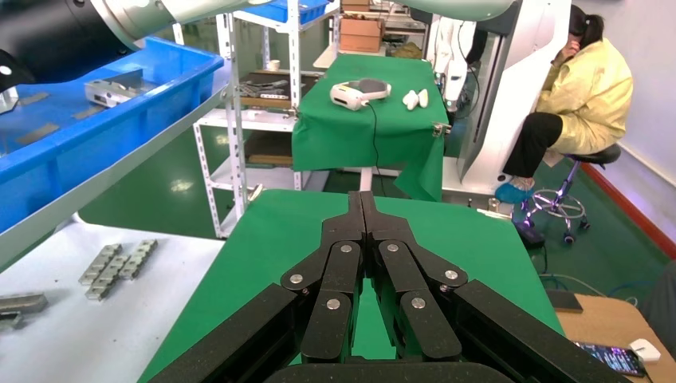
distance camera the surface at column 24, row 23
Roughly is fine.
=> 308 millimetres
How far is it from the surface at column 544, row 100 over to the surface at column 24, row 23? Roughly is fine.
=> 1825 millimetres
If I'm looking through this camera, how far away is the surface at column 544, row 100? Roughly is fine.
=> 1610 millimetres
